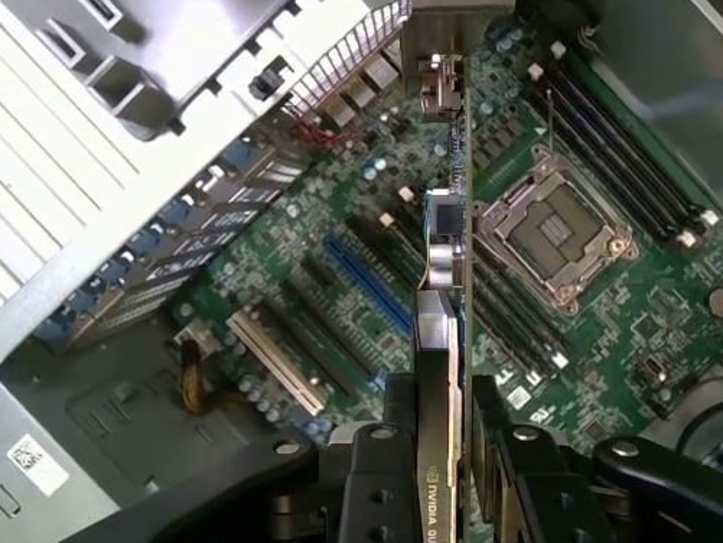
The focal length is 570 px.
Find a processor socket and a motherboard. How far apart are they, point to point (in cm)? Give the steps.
Processor socket: pixel (551, 226), depth ≈ 38.0 cm
Motherboard: pixel (616, 286), depth ≈ 38.2 cm
Offset across the image ≈ 6.0 cm
Depth offset = 38.2 - 38.0 = 0.2 cm
Straight-line distance = sqrt(offset across the image^2 + depth offset^2) = sqrt(6.0^2 + 0.2^2) = 6.0 cm
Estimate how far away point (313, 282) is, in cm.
38.4
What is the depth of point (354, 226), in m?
0.378
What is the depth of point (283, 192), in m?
0.380
